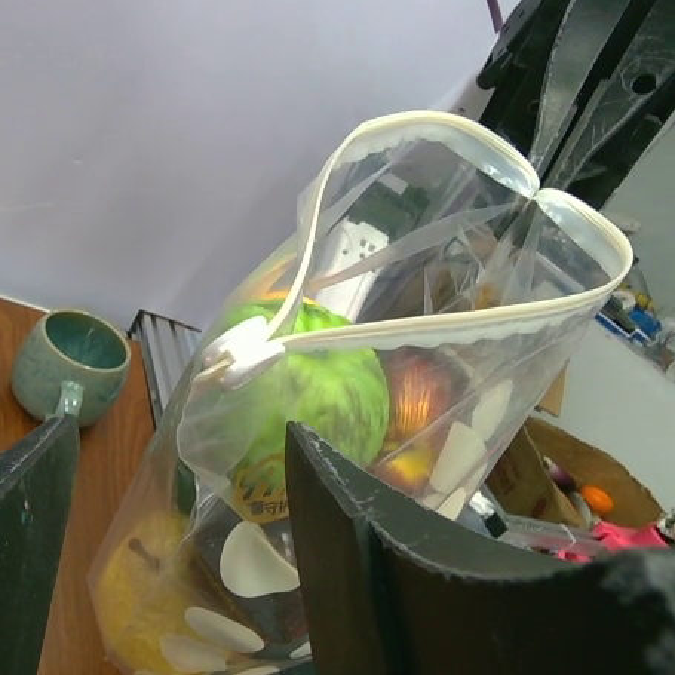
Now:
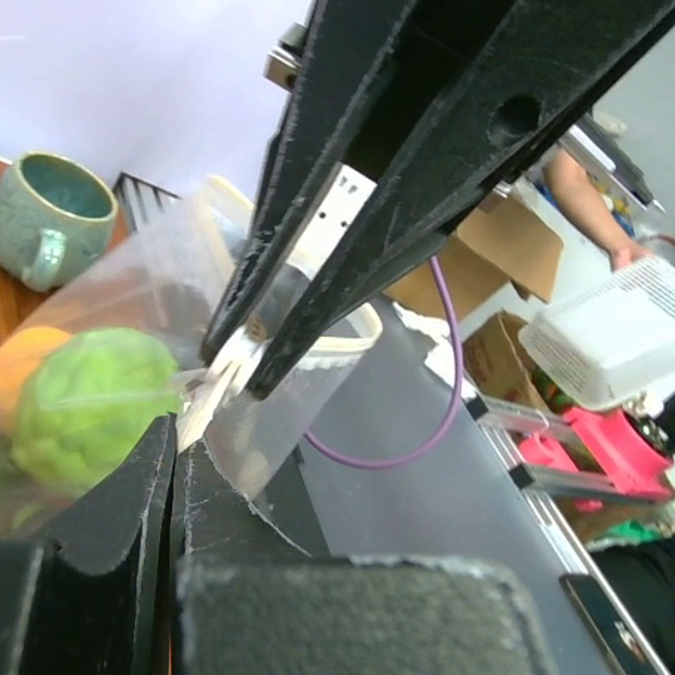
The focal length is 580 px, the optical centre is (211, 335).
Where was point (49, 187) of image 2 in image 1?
[70, 341]
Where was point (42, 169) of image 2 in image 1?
[63, 325]
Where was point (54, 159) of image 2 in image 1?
[75, 314]
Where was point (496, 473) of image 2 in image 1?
hidden
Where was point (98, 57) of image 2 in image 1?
[118, 216]
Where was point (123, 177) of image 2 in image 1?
[142, 313]
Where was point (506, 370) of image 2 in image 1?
[533, 477]
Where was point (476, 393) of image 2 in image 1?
[495, 509]
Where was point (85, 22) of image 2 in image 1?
[106, 190]
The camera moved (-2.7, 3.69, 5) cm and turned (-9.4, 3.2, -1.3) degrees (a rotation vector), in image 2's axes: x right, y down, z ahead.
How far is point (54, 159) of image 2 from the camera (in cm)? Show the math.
Match in image 1: (75, 314)
Lens distortion: small
With the camera's turn undone = (75, 314) rotated by (9.4, -3.2, 1.3) degrees = (39, 213)
Disparity in y = 213 - 159 = 54 px
Pixels from centre = 213 - 335 = -122 px
Depth = (focal length * move down - pixels from centre * move ahead) / disparity = (580 * 3.69 - (-122) * 5) / 54 = (2140.2 - (-610)) / 54 = 2750.2 / 54 = 50.9 cm
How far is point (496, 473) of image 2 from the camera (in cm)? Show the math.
Match in image 1: hidden, so can't triangulate
Depth: about 75.1 cm
